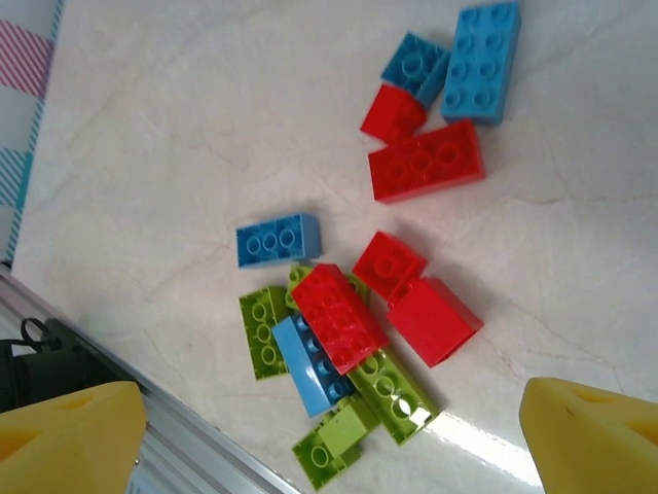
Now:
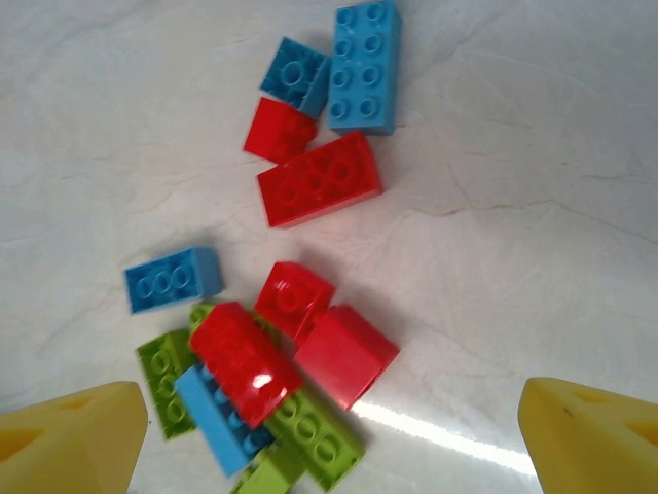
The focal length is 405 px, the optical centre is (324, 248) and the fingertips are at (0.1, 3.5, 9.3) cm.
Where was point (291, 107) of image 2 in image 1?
[408, 94]
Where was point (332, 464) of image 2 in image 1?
[406, 421]
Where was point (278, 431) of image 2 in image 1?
[358, 385]
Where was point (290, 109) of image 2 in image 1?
[407, 96]
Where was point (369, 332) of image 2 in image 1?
[457, 303]
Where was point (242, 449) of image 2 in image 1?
[326, 393]
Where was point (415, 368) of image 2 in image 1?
[497, 343]
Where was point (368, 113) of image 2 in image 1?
[481, 104]
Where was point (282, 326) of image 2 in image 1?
[376, 289]
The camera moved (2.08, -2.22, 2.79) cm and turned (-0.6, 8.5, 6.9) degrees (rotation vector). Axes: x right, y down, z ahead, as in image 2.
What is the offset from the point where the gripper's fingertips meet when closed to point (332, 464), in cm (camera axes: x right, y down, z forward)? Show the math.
Match in image 1: (406, 421)
Lens distortion: small
Without the rotation = (406, 421) rotated by (0.6, -8.5, -6.9) degrees = (364, 405)
Shift in y = 405 - 464 = -59 px
Pixels from centre = 405 - 248 = 157 px
Depth = (focal length * move down - pixels from centre * move ahead) / shift = (405 * (-2.22) - 157 * 2.79) / (-59) = (-899.1 - 438.03) / (-59) = -1337.13 / (-59) = 22.7 cm
Right of the camera = (x - centre x) * depth / focal length = (332 - 324) * 22.7 / 405 = 0.4 cm
Down from the camera = (y - centre y) * depth / focal length = (464 - 248) * 22.7 / 405 = 12.1 cm
From the fingertips = (right, down, depth) - fingertips = (0.4, 12.1, 22.7) - (0.1, 3.5, 9.3) = (0.3, 8.6, 13.4) cm
Between the fingers? no
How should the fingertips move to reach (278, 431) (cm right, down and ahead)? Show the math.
Match in image 1: (358, 385)
Lens distortion: small
Without the rotation = (358, 385) rotated by (0.6, -8.5, -6.9) degrees = (314, 378)
Shift in y = 378 - 431 = -53 px
Pixels from centre = 378 - 248 = 130 px
Depth = (focal length * move down - pixels from centre * move ahead) / shift = (405 * (-2.22) - 130 * 2.79) / (-53) = (-899.1 - 362.7) / (-53) = -1261.8 / (-53) = 23.8 cm
Right of the camera = (x - centre x) * depth / focal length = (278 - 324) * 23.8 / 405 = -2.7 cm
Down from the camera = (y - centre y) * depth / focal length = (431 - 248) * 23.8 / 405 = 10.8 cm
From the fingertips = (right, down, depth) - fingertips = (-2.7, 10.8, 23.8) - (0.1, 3.5, 9.3) = (-2.8, 7.3, 14.5) cm
Between the fingers? no
